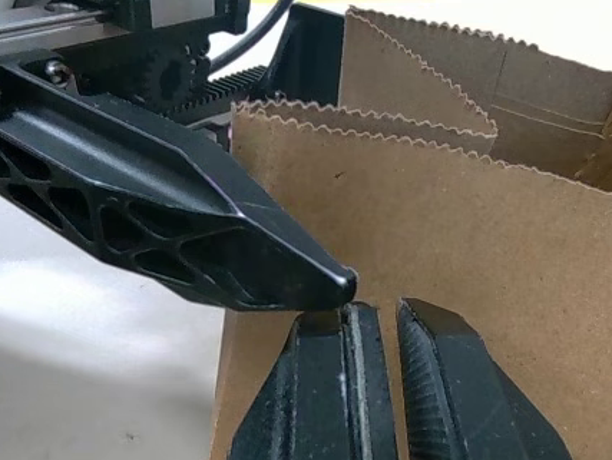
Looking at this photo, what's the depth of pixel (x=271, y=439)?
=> ~64 millimetres
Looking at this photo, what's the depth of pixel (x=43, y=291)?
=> ~257 millimetres
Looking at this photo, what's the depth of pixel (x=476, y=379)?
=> ~69 millimetres
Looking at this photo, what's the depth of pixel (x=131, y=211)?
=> ~94 millimetres
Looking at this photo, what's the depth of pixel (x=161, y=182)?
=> ~94 millimetres
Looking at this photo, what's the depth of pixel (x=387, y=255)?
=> ~105 millimetres
